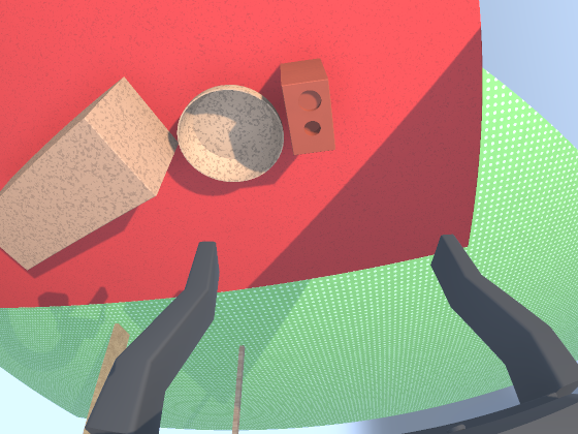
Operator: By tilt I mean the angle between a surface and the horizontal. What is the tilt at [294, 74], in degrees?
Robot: 90°.
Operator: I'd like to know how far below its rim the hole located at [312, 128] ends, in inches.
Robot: 0.3 inches.
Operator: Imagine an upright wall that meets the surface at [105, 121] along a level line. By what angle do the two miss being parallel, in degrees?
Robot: 0°.
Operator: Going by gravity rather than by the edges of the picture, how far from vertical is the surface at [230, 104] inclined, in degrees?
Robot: 90°.
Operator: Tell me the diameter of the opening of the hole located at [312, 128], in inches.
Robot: 0.5 inches.
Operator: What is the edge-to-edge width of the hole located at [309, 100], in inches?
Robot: 0.7 inches.
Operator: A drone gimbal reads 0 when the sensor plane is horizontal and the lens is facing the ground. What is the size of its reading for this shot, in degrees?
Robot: 42°.
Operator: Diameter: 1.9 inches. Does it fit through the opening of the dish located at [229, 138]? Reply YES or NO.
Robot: YES.
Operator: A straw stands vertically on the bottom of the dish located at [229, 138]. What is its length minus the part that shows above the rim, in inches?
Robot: 1.0 inches.
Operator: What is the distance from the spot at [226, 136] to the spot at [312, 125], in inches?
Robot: 3.8 inches.
